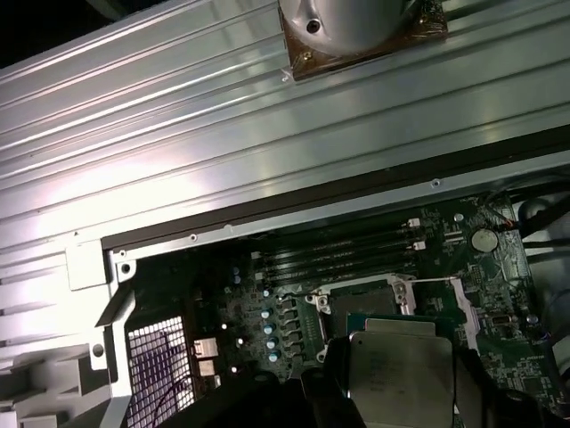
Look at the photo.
How far off is pixel (169, 334) from pixel (66, 315) (centimetres)? Digits only.
Answer:
21.8
camera to pixel (96, 332) distance pls
Measure in centimetres. Digits only.
Answer:
23.5
How far does the camera sit from pixel (198, 316) (centimetres)? Digits only.
Answer:
34.9
depth of pixel (163, 171)
Measure in centimetres. Digits only.
Answer:
43.4
